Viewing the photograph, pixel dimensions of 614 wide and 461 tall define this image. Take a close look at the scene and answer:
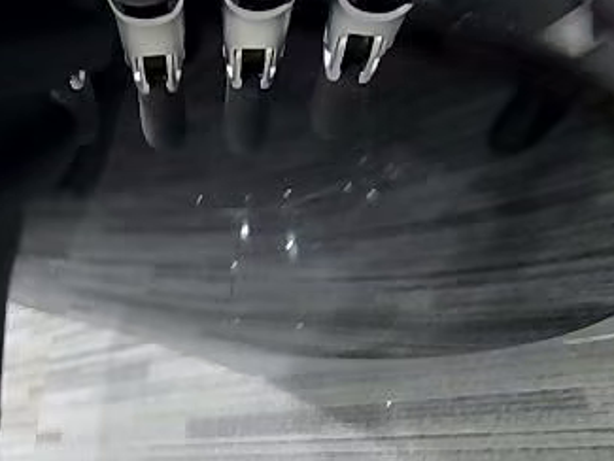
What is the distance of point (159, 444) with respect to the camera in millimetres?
925

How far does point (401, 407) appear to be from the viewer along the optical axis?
737 mm

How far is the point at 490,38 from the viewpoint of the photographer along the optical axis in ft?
0.780

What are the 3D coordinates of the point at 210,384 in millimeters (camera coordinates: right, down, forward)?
(-151, 245, 920)

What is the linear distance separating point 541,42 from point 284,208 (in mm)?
146

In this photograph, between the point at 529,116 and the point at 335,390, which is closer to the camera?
the point at 529,116

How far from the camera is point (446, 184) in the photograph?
32.0cm

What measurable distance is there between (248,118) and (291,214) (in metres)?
0.183

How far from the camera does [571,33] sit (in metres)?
0.248

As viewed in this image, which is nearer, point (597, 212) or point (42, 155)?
point (42, 155)

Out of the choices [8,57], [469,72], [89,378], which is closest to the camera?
[8,57]

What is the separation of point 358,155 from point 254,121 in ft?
0.450

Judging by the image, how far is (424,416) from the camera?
71.8cm

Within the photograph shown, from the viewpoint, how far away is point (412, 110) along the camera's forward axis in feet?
0.889

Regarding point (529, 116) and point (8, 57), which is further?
point (529, 116)

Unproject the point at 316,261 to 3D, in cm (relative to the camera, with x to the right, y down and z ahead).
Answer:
(0.5, 2.0, 39.5)

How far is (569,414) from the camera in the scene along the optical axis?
2.113ft

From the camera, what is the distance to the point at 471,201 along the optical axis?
333 millimetres

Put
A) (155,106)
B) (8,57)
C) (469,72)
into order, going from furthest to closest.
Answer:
(469,72), (155,106), (8,57)

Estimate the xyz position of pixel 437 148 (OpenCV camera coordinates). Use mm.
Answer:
(57, -37, 294)

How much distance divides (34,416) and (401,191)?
111.8cm

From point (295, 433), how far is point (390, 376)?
15.2cm

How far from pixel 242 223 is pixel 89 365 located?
2.971ft
